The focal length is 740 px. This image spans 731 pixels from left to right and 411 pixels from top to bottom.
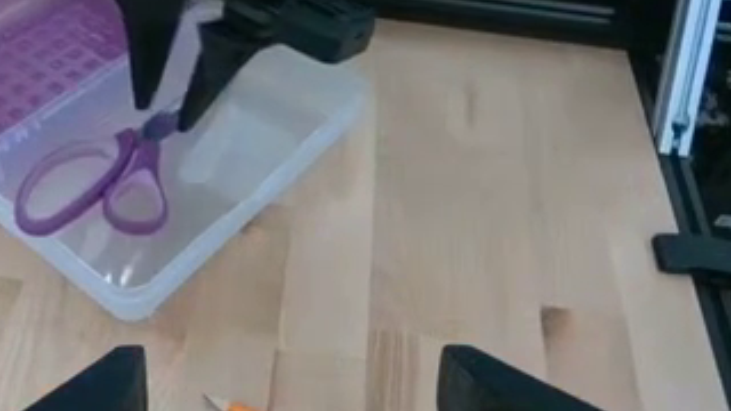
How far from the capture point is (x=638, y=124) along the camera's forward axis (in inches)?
21.52

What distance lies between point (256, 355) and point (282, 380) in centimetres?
1.9

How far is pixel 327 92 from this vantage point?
49.6 centimetres

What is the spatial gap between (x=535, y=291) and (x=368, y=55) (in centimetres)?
21.6

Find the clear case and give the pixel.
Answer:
(250,179)

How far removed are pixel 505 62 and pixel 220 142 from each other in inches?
9.01

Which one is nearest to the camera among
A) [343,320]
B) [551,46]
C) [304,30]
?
[304,30]

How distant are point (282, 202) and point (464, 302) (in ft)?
0.394

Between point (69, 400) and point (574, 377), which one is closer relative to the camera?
point (69, 400)

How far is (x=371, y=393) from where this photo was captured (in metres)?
0.371

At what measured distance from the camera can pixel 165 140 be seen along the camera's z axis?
0.449 metres

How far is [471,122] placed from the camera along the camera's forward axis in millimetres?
521

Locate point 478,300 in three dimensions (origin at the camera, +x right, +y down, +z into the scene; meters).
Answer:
(0.060, 0.053, 0.422)

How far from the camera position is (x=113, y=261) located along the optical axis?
15.38 inches

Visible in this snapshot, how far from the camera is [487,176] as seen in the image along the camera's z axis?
19.19 inches

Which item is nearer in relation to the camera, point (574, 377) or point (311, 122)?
point (574, 377)

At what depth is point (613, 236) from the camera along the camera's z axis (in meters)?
0.472

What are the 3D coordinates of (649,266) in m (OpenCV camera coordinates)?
(0.161, 0.036, 0.461)
